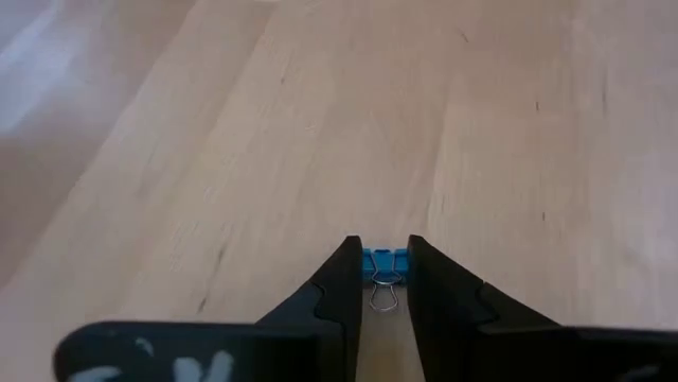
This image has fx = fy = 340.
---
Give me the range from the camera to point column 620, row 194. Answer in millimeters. It's about 114 mm away.
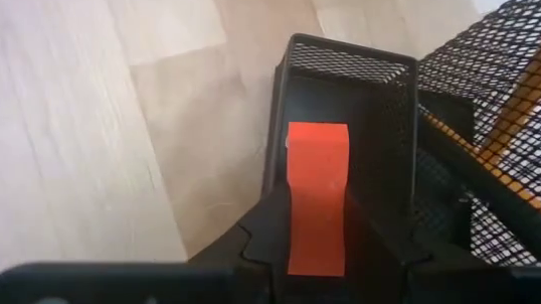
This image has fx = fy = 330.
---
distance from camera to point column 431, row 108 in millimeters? The camera is 140 mm from point column 431, row 108.
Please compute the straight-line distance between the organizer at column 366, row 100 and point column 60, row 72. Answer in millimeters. approx 137 mm
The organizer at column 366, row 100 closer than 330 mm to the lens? yes
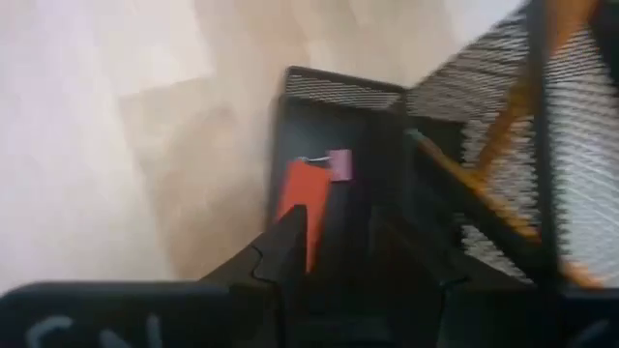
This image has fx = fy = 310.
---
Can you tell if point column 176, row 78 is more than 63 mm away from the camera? yes
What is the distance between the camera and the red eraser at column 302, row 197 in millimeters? It's 132 mm away.
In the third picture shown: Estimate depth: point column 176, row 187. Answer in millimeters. Depth: 141 mm.
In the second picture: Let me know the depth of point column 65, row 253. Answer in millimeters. Estimated at 136 mm.
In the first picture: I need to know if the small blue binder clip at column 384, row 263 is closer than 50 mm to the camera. no
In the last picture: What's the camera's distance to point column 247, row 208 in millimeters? The depth is 146 mm.
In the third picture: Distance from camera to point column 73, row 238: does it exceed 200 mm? no
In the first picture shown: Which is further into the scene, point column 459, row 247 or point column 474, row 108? Point column 474, row 108 is further.
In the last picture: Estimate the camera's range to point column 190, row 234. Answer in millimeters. Roughly 140 mm.
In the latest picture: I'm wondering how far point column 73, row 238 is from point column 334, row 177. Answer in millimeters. They're about 113 mm apart.
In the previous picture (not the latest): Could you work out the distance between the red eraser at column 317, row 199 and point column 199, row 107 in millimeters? Estimated: 78 mm.
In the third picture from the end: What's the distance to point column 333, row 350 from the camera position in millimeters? It's 48 mm away.
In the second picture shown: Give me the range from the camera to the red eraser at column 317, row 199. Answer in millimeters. Depth: 97 mm.
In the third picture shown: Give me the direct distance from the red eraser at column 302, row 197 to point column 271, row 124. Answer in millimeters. My estimate is 43 mm.
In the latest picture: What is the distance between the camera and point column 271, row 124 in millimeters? Around 154 mm.
